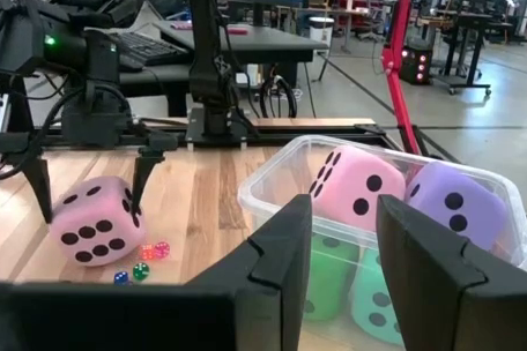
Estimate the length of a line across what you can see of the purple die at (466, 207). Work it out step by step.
Physical size ≈ 9.4 cm
Edge pixels: (416, 177), (502, 229)
Apparent size = √((502 - 416)² + (229 - 177)²) = 100 px
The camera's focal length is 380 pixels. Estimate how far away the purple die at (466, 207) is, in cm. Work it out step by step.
Depth = focal length × physical size / apparent size = 380 × 9.4 / 100 = 35.7 cm
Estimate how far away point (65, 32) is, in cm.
38.6
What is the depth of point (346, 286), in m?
0.35
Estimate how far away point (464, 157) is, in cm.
296.3
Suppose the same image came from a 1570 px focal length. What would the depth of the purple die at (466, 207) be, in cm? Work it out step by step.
Depth = focal length × physical size / apparent size = 1570 × 9.4 / 100 = 147.6 cm
